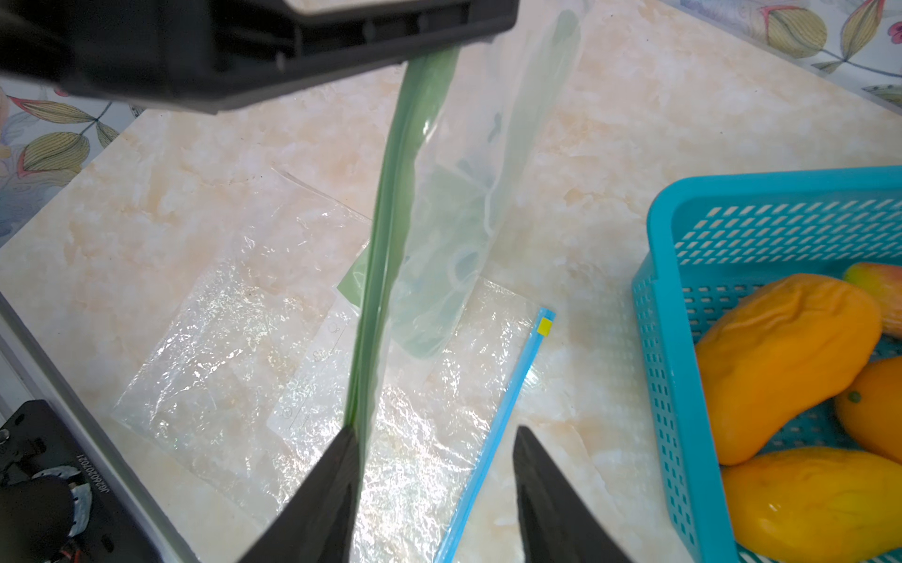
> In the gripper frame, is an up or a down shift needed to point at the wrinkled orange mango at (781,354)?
Down.
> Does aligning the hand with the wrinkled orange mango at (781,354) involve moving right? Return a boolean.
True
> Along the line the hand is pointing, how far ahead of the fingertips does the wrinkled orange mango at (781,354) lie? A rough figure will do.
Around 4 inches.
